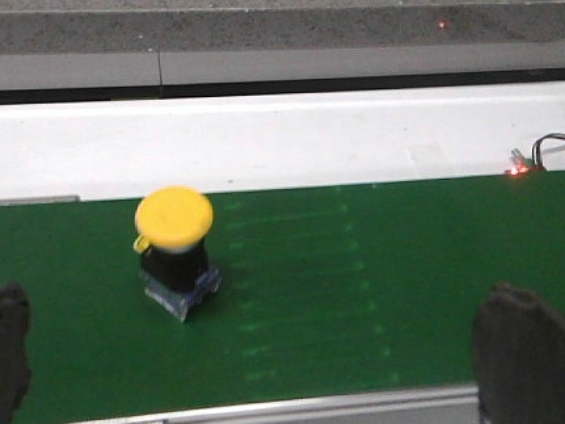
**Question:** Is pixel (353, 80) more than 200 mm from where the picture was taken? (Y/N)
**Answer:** Y.

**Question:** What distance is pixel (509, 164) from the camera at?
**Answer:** 553 mm.

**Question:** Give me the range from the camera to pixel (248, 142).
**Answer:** 548 mm.

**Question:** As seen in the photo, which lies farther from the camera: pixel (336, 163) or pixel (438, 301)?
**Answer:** Pixel (336, 163).

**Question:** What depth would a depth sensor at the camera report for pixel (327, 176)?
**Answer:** 529 mm.

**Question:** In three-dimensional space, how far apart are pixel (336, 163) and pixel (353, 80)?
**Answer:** 110 mm.

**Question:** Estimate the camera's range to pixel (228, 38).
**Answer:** 530 mm.

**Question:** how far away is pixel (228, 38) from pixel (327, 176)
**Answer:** 141 mm.

